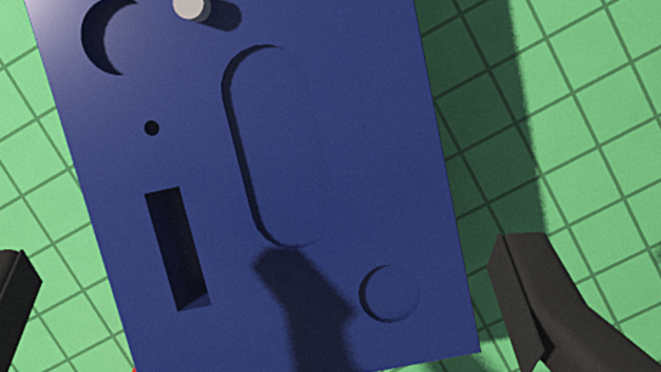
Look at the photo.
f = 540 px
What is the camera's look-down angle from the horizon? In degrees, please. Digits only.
77
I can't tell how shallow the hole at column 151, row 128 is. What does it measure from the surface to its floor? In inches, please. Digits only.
0.2
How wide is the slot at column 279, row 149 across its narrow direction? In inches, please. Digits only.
1.1
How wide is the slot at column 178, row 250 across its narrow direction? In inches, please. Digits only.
0.5
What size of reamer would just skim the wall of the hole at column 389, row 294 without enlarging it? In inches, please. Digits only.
0.8
